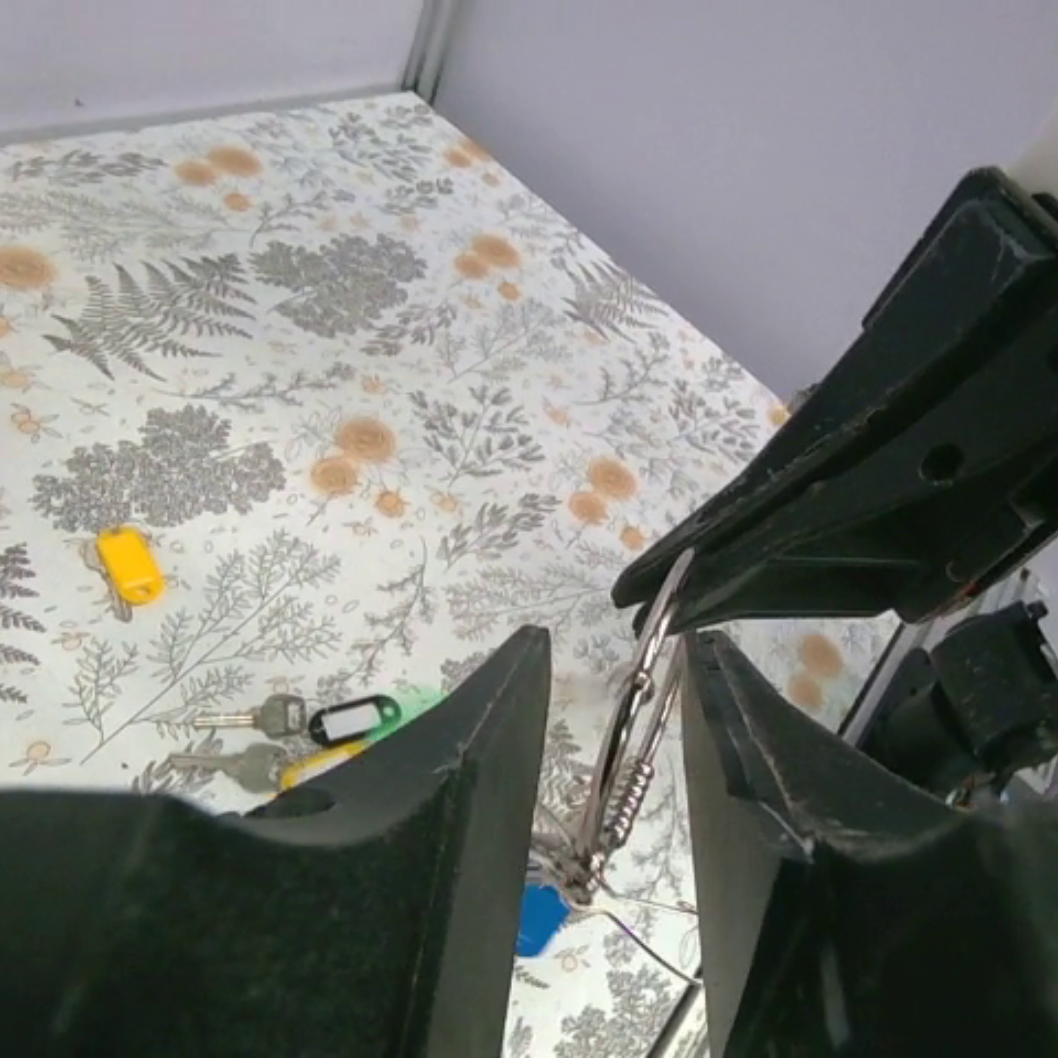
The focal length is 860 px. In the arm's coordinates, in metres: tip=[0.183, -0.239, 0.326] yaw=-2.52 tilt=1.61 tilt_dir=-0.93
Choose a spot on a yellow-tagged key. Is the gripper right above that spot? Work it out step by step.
Yellow-tagged key: at (128, 560)
Where the gripper would land: (310, 1040)
Gap right in the image ≈ -0.145 m
Gap up in the image ≈ 0.208 m
Image right, in the arm's axes = (cos(yaw), sin(yaw)) = (cos(-2.52), sin(-2.52)) = (-0.813, -0.582)
Image up, in the arm's axes = (-sin(yaw), cos(yaw)) = (0.582, -0.813)
Move = gap right · image right + gap up · image up = -0.145 · (-0.813, -0.582) + 0.208 · (0.582, -0.813) = (0.239, -0.085) m
Goal = tip + move = (0.183, -0.239) + (0.239, -0.085) = (0.422, -0.324) m
Distance to move = √(0.239² + (-0.085)²) = 0.254 m
Lined up (within 0.02 m)? 0.254 ≥ 0.02, so no
